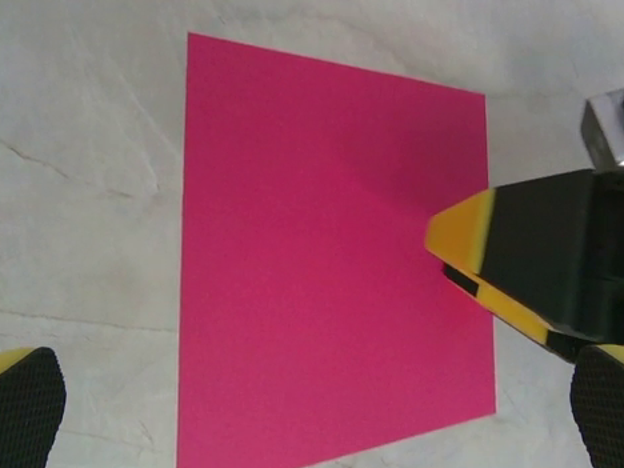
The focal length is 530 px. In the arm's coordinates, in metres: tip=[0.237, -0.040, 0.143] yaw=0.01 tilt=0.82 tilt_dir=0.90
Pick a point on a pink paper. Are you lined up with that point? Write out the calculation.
Pink paper: at (332, 346)
Going straight down, the gripper lands at: (122, 311)
Gap right in the picture ≈ 0.097 m
Gap up in the picture ≈ -0.022 m
Picture right, in the arm's axes = (cos(yaw), sin(yaw)) = (cos(0.01), sin(0.01)) = (1.000, 0.010)
Picture up, in the arm's axes = (-sin(yaw), cos(yaw)) = (-0.010, 1.000)
Move = gap right × picture right + gap up × picture up = 0.097 × (1.000, 0.010) + (-0.022) × (-0.010, 1.000) = (0.097, -0.021) m
New position = tip + move = (0.237, -0.040) + (0.097, -0.021) = (0.334, -0.061) m
Distance to move = √(0.097² + (-0.021)²) = 0.099 m
Lined up (within 0.02 m)? 0.099 ≥ 0.02, so no
